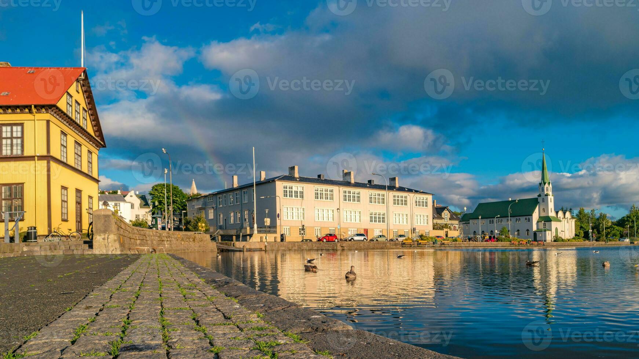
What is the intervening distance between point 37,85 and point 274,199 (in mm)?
45872

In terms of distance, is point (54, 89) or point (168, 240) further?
point (168, 240)

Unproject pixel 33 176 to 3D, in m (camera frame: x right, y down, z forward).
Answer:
(-19.52, -0.19, 32.25)

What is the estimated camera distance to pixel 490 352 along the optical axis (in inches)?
316

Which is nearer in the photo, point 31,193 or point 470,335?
point 470,335

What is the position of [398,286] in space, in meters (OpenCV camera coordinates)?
(3.01, 4.07, 17.97)

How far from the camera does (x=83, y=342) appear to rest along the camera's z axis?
209 inches

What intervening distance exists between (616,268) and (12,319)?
108ft

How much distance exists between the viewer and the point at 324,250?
6519cm

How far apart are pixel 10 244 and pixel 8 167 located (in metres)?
9.79

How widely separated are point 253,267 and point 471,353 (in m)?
23.6

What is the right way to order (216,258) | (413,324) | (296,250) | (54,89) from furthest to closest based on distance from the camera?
(296,250)
(216,258)
(54,89)
(413,324)

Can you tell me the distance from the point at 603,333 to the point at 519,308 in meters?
3.24

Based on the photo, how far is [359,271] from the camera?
86.6 feet

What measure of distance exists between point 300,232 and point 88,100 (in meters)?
44.1

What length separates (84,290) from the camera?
10.2 metres

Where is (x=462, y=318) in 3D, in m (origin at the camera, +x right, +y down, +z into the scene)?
(3.38, 3.29, 11.16)

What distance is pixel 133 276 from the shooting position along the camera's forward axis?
13758 mm

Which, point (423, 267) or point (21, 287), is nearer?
point (21, 287)

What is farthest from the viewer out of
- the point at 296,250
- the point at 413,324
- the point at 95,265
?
the point at 296,250

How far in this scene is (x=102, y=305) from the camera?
8047 millimetres

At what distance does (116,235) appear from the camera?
3066 centimetres

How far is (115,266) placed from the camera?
1800 centimetres
